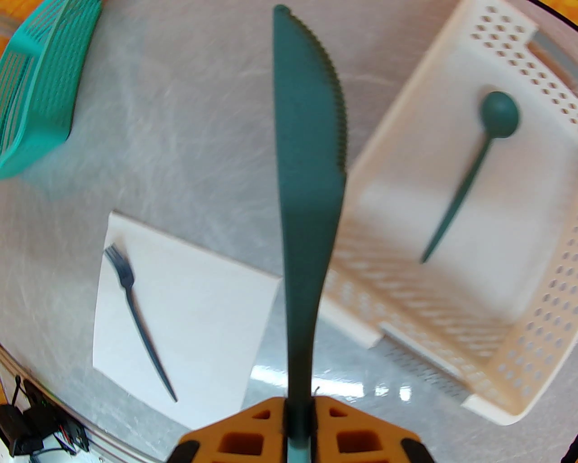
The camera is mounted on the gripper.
**Quick one: depth of the point at (x=335, y=441) (centimetres)?**
6

**depth of the point at (x=411, y=235)
Use centimetres.**
23

**How far away does the point at (x=493, y=89) sit from the point where this was shot (centimetres)?**
21

